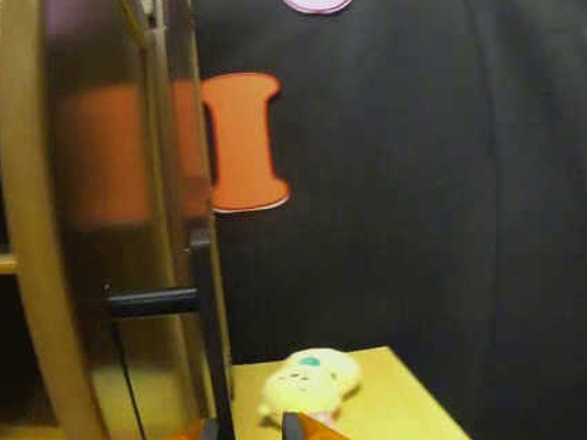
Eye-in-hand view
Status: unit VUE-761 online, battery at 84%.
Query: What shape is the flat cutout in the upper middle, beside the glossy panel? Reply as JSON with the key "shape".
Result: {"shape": "capital letter I"}
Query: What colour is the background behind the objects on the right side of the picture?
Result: Very dark grey, almost black
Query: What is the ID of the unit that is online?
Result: The unit that is online is VUE-761.
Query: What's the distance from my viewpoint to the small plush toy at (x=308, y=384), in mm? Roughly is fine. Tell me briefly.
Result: About 561mm.
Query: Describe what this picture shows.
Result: A small pale plush toy sits on a light wooden surface beside a glossy brown panel with a dark handle, with an orange cutout on the dark backdrop behind and gripper tips at the bottom edge.
